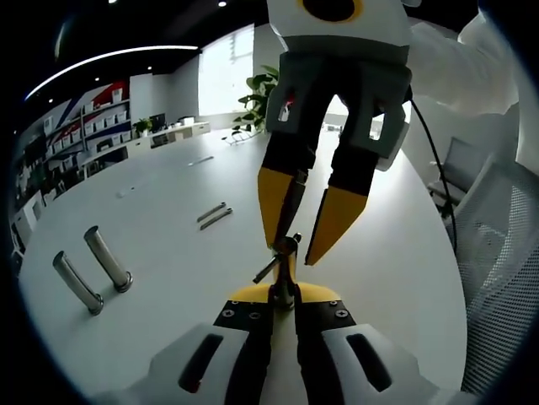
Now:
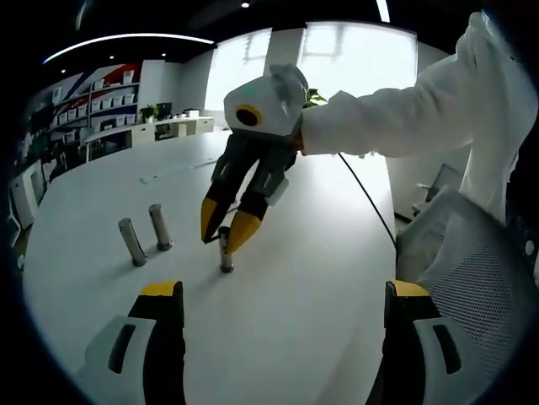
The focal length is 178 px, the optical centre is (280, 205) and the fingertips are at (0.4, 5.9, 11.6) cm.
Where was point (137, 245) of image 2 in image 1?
[83, 287]
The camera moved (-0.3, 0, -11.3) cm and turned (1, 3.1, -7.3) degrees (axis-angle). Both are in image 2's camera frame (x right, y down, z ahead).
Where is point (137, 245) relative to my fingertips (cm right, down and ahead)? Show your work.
Match in image 1: (83, 287)
Lens distortion: too large to triangulate
Depth: about 16.7 cm
Right of the camera: about -18.1 cm
Down from the camera: about 5.0 cm
Offset = (right, down, depth) - fingertips = (-18.1, 5.0, 16.7) - (0.4, 5.9, 11.6) = (-18.5, -0.9, 5.1) cm
Between the fingers? no
